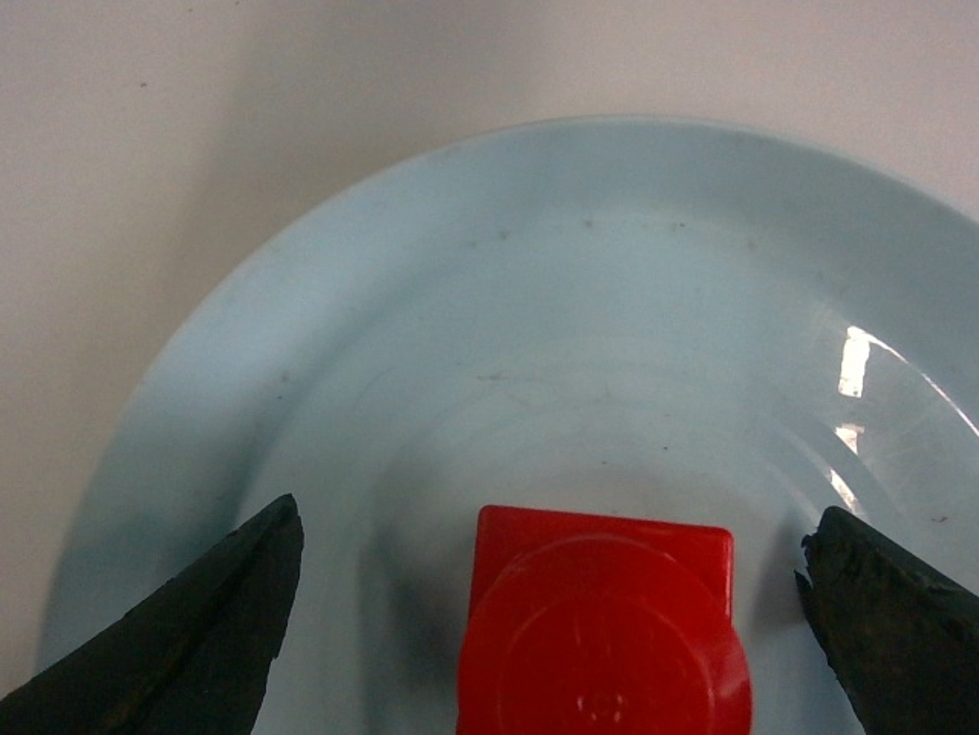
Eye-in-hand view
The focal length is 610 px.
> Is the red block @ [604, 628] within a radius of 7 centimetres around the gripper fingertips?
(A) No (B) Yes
(B)
